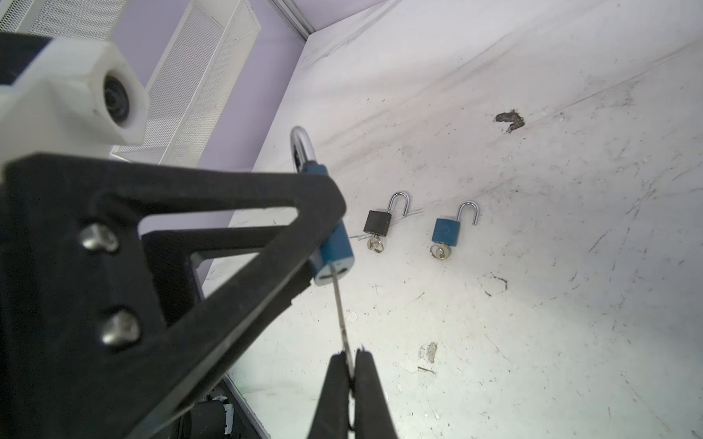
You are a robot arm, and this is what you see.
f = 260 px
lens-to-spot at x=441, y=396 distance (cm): 24.1
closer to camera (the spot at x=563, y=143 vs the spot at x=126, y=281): spot at x=126, y=281
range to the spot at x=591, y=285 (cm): 20.7
